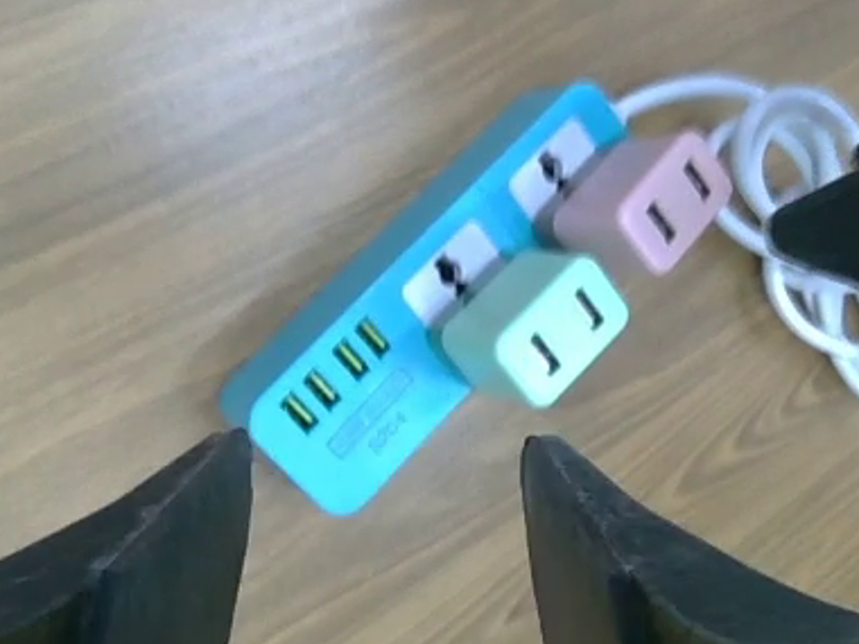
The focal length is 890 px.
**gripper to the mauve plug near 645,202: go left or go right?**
right

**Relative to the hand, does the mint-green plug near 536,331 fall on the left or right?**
right

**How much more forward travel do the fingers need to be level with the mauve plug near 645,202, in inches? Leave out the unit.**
4

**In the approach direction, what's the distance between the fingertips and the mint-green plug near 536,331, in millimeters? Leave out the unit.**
70

